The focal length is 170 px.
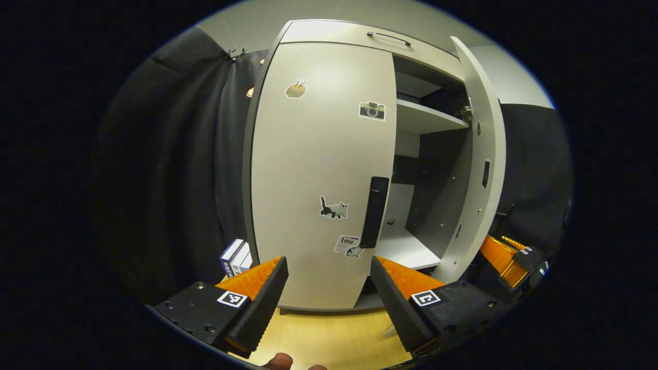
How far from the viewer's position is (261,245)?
0.938 feet

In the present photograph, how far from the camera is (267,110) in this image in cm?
23.3

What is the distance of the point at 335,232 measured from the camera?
28.8 centimetres

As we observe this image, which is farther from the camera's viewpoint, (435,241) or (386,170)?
(435,241)

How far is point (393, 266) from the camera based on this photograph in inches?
4.42

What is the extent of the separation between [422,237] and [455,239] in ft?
0.534

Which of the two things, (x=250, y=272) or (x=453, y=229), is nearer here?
(x=250, y=272)

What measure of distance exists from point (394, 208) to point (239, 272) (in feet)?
1.960

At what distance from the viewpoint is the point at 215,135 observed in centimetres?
56.4

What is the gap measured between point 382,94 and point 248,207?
32.8 cm

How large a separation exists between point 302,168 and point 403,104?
10.21 inches

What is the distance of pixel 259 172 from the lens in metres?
0.254

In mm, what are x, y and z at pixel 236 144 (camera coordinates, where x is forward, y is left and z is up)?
(609, 398, 215)

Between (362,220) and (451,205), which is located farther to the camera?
(451,205)

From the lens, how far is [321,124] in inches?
9.67

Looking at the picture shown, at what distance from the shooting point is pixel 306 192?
0.268 metres

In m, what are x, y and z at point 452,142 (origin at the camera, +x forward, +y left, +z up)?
(0.356, -0.355, 0.149)

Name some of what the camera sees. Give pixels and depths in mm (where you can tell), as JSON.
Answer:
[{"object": "pale shelf", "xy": [423, 116], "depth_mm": 316}, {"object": "light wooden floor", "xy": [329, 338]}, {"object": "shoe cabinet", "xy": [360, 38]}, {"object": "cat", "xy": [333, 208], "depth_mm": 277}]
